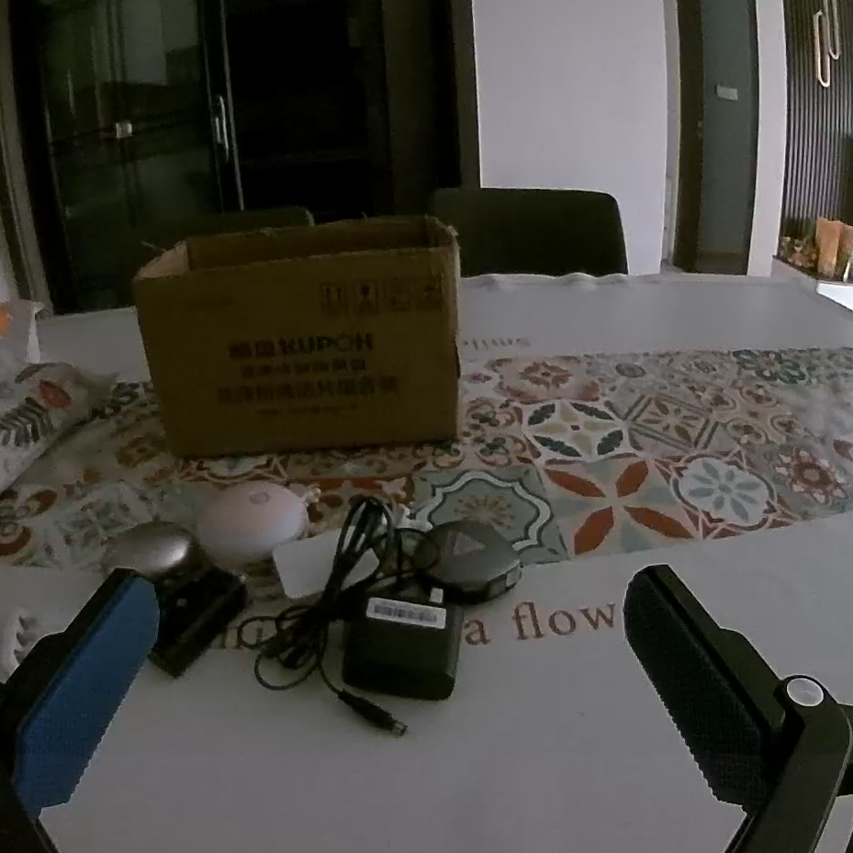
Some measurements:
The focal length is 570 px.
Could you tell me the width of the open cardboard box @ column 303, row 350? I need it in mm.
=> 225 millimeters
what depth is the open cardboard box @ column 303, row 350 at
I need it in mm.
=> 385 millimeters
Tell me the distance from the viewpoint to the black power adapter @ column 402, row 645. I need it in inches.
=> 9.5 inches
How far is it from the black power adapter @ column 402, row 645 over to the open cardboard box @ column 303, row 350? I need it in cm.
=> 21.7 centimeters
